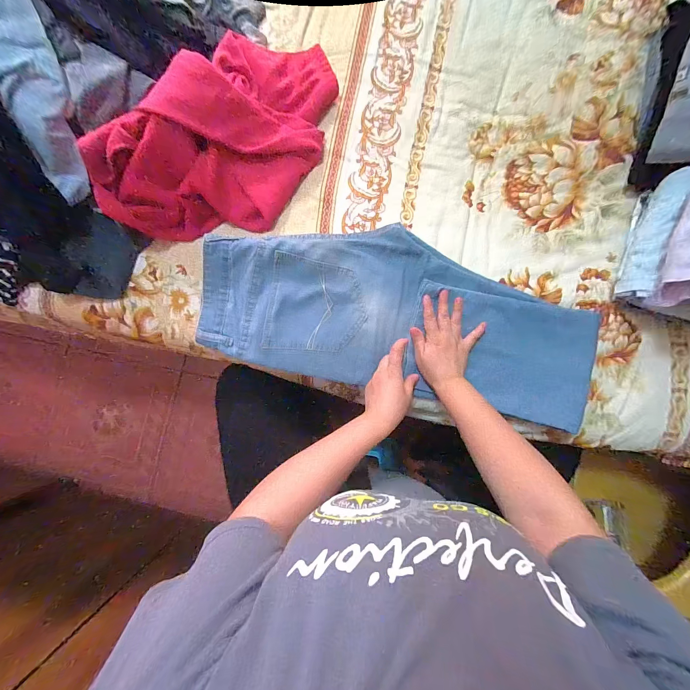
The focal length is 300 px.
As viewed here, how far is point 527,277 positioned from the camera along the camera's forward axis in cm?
52.1

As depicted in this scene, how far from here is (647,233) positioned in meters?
0.48

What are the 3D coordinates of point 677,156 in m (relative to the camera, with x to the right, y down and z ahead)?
(0.487, -0.276, 0.443)

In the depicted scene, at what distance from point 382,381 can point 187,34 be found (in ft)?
2.12

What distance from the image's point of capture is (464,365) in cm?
50.0

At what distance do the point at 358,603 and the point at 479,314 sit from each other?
43.3cm

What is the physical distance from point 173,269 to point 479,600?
0.59 m

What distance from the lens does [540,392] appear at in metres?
0.49

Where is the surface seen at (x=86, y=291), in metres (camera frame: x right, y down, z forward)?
(-0.444, -0.092, 0.520)

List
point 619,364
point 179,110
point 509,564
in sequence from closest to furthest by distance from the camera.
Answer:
point 509,564, point 179,110, point 619,364

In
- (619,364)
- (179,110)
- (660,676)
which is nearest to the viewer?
(660,676)

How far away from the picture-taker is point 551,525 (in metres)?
0.31

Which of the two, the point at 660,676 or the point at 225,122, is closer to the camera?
the point at 660,676

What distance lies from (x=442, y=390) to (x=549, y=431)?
9.02 inches

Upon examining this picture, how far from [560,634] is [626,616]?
5.4cm

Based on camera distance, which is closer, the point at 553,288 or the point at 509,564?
the point at 509,564

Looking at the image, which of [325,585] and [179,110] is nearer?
[325,585]

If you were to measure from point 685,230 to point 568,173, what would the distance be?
0.665ft

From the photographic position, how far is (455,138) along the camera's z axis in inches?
21.74

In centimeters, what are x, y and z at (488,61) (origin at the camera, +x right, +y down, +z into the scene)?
(26.6, -52.3, 56.0)

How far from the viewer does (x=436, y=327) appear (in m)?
0.50

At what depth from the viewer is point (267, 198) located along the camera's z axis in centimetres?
51.8

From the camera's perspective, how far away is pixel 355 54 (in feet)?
1.81
